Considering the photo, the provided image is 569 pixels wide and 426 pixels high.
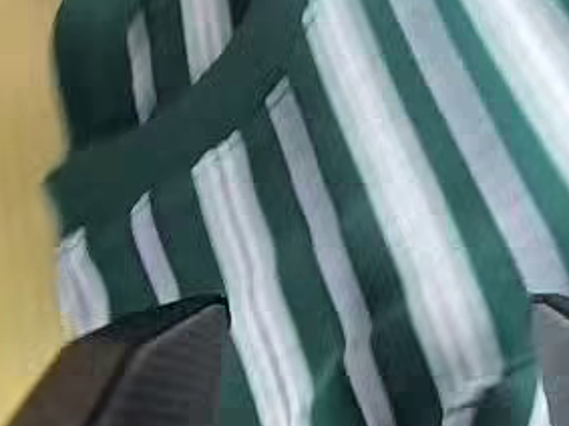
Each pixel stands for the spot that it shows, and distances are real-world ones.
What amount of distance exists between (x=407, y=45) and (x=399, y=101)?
0.056 feet

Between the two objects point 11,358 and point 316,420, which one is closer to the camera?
point 316,420

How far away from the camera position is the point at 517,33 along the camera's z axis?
5.80 inches

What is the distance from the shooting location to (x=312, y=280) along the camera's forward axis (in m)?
0.147

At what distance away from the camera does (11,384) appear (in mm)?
179

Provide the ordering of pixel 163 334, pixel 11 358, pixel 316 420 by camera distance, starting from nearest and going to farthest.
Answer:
1. pixel 163 334
2. pixel 316 420
3. pixel 11 358

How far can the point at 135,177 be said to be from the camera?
182mm

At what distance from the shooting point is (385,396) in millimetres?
128

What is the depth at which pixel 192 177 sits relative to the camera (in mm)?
174

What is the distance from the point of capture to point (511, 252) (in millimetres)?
129

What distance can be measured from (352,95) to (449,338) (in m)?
0.071

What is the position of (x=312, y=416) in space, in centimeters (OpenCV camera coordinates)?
(0.6, 4.4, 13.1)

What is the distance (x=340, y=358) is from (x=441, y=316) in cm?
2.5

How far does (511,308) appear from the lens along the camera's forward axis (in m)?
0.124

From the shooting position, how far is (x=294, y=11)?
182mm

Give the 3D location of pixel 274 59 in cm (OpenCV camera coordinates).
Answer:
(-0.2, -4.3, 17.8)

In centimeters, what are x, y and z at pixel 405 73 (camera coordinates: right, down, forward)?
(3.2, -3.6, 15.9)

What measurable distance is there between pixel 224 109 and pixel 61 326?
0.074 metres

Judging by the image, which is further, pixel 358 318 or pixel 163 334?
pixel 358 318

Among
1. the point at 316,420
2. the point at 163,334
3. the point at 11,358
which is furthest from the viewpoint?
the point at 11,358

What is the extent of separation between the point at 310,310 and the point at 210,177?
5.1cm

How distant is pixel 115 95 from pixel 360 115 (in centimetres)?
8.0
